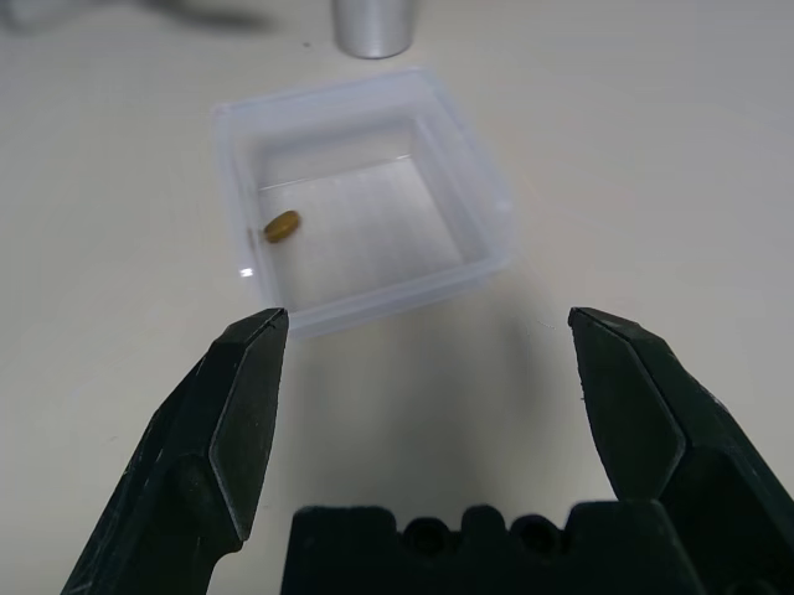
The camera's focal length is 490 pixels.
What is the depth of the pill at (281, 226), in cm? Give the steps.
Real span ~ 1.9 cm
Edges: (267, 241), (296, 212)
Span in pixels = sqrt((296 - 267)**2 + (241 - 212)**2) = 41 px
Depth = focal length * real span / span in pixels = 490 * 1.9 / 41 = 22.7 cm
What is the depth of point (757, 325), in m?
0.195
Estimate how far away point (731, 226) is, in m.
0.225
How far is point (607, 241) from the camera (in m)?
0.222
